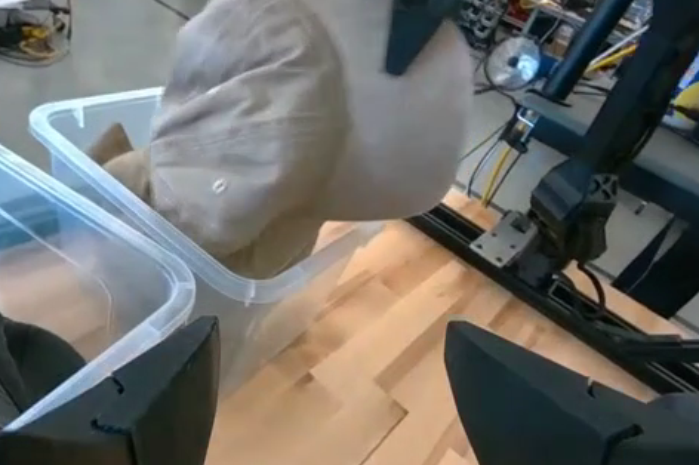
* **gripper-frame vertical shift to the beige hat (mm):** up: 25
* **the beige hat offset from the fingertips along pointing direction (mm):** 212
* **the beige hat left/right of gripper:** left
